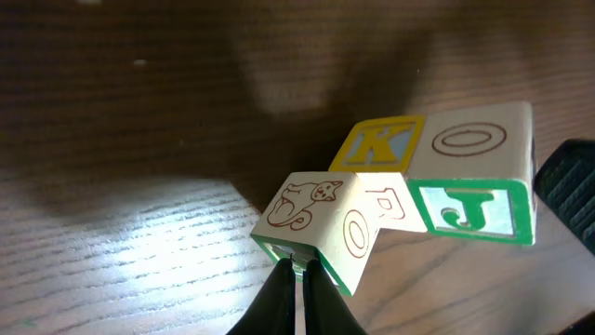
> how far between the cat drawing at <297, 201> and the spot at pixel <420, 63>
Roughly 8.2 centimeters
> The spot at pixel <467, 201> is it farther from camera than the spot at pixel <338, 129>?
Nope
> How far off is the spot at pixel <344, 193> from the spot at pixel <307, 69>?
Roughly 4.8 centimeters
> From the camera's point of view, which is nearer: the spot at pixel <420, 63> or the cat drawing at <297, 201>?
The cat drawing at <297, 201>
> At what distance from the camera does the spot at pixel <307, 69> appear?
Roughly 11.0 centimeters
